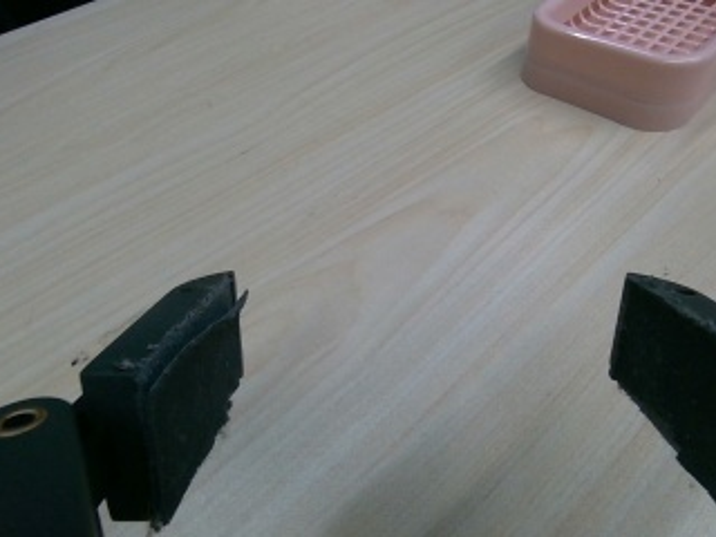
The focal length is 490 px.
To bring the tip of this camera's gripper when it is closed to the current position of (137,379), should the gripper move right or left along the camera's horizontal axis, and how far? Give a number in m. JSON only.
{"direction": "left", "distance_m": 0.045}

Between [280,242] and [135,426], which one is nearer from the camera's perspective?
[135,426]

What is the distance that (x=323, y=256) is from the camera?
0.199 metres

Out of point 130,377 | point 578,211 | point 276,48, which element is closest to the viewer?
point 130,377

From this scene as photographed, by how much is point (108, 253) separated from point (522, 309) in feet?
0.568

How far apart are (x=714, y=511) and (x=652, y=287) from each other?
8.9cm

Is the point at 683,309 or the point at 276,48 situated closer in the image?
the point at 683,309

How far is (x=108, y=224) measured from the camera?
0.226 m

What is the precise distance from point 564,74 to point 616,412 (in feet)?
0.542

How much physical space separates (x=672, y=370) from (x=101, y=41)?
38.1 centimetres

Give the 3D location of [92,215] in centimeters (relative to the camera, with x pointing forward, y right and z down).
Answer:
(23.1, -12.2, -2.4)

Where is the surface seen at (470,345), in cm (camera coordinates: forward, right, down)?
(16.6, 3.9, 2.7)

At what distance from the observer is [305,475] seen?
14.8cm

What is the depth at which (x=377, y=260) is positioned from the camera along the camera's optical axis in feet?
0.636

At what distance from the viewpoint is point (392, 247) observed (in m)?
0.197

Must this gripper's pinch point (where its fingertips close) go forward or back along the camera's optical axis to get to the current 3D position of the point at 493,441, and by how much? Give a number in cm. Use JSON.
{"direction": "forward", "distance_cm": 3.4}

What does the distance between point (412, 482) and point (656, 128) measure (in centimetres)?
19.2

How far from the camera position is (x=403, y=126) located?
243 millimetres

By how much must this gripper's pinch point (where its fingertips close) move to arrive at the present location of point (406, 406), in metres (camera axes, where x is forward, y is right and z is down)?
(0.044, 0.000, 0.037)

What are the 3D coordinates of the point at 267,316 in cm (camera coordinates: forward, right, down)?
(18.5, -3.4, 1.8)

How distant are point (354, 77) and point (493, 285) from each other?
0.514 ft

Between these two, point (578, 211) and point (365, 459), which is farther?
point (578, 211)

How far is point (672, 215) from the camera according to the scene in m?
0.188

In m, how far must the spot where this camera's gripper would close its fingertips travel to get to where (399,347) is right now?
0.060

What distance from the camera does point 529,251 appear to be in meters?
0.187

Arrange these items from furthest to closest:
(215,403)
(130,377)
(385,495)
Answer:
(385,495), (215,403), (130,377)

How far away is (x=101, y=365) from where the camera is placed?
0.067 meters
